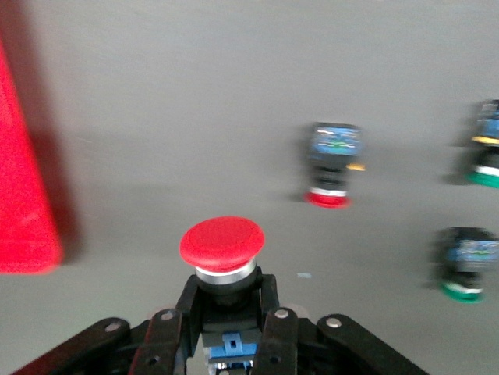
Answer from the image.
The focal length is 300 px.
How wide is the red-capped button at (222, 244) where the fingers would close on it?
Answer:
The red-capped button at (222, 244): about 1.6 inches.
For this image, determine the depth of the red-capped button at (222, 244).
Answer:
That's 5.7 inches.
